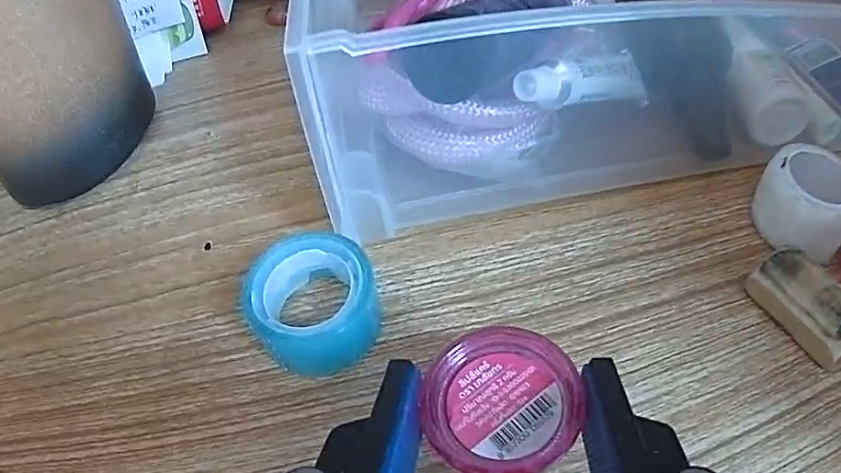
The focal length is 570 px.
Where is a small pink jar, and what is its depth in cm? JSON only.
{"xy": [501, 412], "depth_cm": 11.3}
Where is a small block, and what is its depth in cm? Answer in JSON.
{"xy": [807, 298], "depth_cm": 15.6}
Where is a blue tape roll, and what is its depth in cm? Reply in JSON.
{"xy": [311, 302], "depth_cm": 16.5}
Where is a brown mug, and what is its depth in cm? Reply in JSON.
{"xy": [30, 63], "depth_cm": 14.4}
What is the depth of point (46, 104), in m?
0.157
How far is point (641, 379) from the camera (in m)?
0.152
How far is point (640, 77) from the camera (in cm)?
15.6
